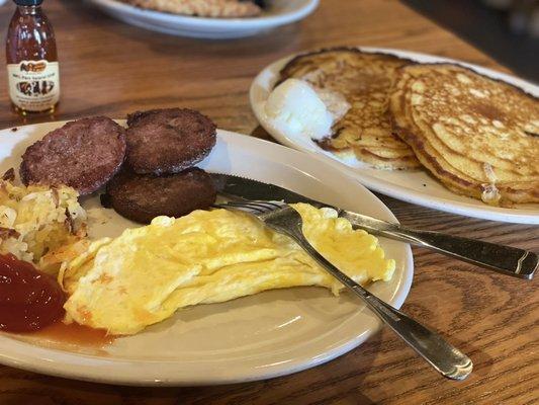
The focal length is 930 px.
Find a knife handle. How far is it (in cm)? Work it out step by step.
Position in the image: (468, 249)
Edge pixels: (369, 227), (537, 265)
Apparent span = √((537 - 369)² + (265 - 227)²) = 172 px
True span ≈ 9.8 cm
Distance = focal length × true span / apparent span = 930 × 9.8 / 172 = 53.0 cm
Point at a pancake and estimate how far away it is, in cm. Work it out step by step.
Position in the image: (362, 101)
Edge pixels: (325, 50), (396, 168)
Apparent span = √((396 - 325)² + (168 - 50)²) = 138 px
True span ≈ 11.0 cm
Distance = focal length × true span / apparent span = 930 × 11.0 / 138 = 74.1 cm
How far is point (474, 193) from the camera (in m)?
0.632
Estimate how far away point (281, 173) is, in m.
0.615
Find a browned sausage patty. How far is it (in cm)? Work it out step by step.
Position in the image: (160, 194)
Edge pixels: (108, 197), (214, 190)
Apparent span = √((214 - 108)² + (197 - 190)²) = 106 px
True span ≈ 6.6 cm
Distance = focal length × true span / apparent span = 930 × 6.6 / 106 = 57.9 cm
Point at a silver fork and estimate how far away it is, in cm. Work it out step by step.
Position in the image: (382, 310)
Edge pixels: (225, 203), (467, 375)
Apparent span = √((467 - 225)² + (375 - 203)²) = 297 px
True span ≈ 14.9 cm
Distance = focal length × true span / apparent span = 930 × 14.9 / 297 = 46.7 cm
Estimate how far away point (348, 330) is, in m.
0.476
